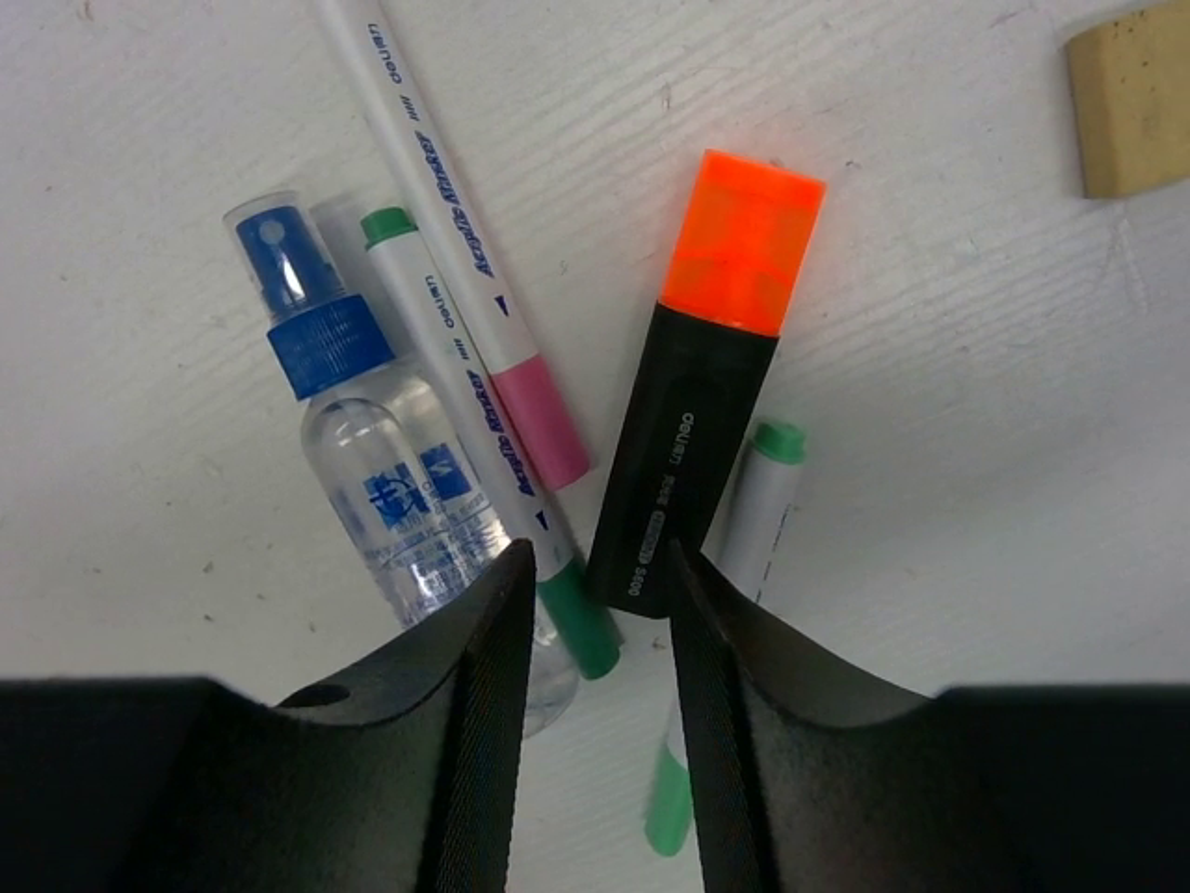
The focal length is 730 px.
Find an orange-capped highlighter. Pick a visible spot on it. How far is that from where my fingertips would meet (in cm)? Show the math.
Where the fingertips would meet: pixel (602, 546), depth: about 14.9 cm
Orange-capped highlighter: pixel (753, 213), depth: about 14.4 cm
Ahead = object depth - fingertip depth = 14.4 - 14.9 = -0.5 cm
Right of the fingertips: about 3.0 cm
Down from the fingertips: about -6.6 cm
Total distance = sqrt(ahead^2 + right^2 + down^2) = sqrt((-0.5)^2 + 3.0^2 + (-6.6)^2) = 7.3 cm
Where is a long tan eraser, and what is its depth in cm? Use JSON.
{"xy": [1129, 64], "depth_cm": 13.6}
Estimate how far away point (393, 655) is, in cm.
9.0
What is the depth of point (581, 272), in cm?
16.5
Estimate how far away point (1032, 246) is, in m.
0.15
